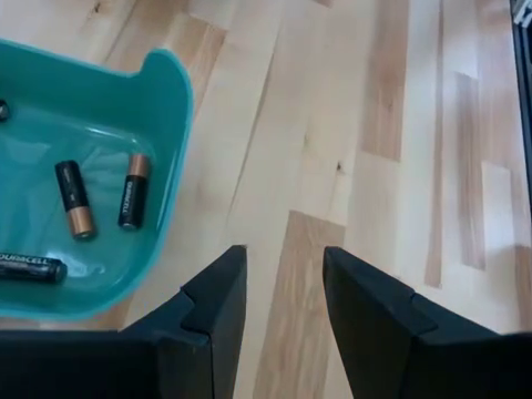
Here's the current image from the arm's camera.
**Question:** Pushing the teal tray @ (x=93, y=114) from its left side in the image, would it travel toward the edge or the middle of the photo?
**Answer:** the middle

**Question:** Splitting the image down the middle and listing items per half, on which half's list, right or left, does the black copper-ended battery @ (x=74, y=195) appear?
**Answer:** left

